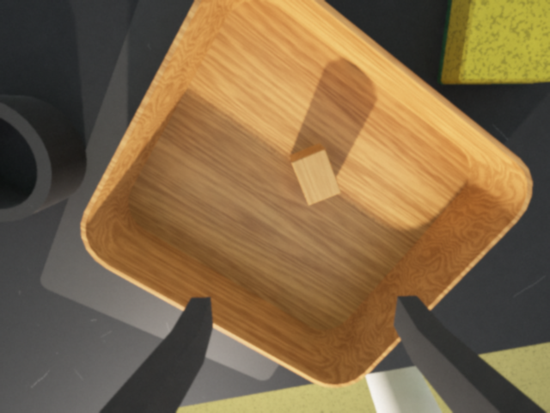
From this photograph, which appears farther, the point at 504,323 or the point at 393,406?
the point at 393,406

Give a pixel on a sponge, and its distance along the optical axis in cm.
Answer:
(496, 42), 22.7 cm

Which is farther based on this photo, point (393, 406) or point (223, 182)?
point (393, 406)

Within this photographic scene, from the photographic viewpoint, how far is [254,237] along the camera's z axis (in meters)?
0.311

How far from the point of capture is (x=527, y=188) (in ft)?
0.727

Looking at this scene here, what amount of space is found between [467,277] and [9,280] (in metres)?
0.471

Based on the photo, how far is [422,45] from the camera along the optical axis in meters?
0.262

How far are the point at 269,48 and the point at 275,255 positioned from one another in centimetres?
18.5

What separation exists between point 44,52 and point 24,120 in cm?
7.2

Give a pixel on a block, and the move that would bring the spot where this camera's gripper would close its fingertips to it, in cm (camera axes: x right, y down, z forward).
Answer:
(314, 174), offset (2.1, -6.4, 13.6)

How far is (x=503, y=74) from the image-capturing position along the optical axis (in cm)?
23.4

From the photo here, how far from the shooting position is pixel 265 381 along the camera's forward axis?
1.217 ft

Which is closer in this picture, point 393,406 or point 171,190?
point 171,190

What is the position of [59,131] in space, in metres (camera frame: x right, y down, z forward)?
(-0.176, -0.061, 0.262)

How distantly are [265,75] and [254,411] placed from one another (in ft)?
5.107

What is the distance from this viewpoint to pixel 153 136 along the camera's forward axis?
0.859 feet

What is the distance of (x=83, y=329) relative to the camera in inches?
13.78

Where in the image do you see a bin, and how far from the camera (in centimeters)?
(247,207), 30.2 centimeters

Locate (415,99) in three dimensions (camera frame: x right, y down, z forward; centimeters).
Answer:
(10.3, -7.8, 23.5)

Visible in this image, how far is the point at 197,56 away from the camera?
0.796ft
